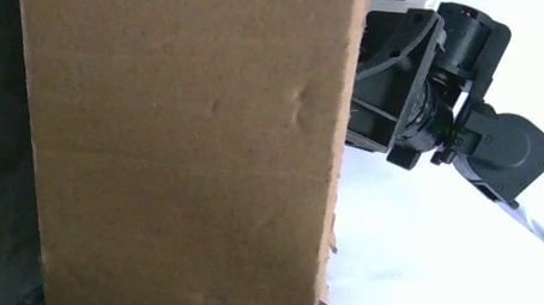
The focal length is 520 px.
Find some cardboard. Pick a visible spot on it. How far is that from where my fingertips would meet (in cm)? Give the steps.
Where the fingertips would meet: at (178, 290), depth: about 14.9 cm
Cardboard: at (192, 34), depth: about 8.9 cm
Ahead = object depth - fingertip depth = 8.9 - 14.9 = -6.0 cm
Right of the fingertips: about 0.5 cm
Down from the fingertips: about -5.1 cm
Distance = sqrt(ahead^2 + right^2 + down^2) = sqrt((-6.0)^2 + 0.5^2 + (-5.1)^2) = 7.9 cm
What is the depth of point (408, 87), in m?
0.35
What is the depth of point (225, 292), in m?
0.11
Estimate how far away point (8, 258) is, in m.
0.15
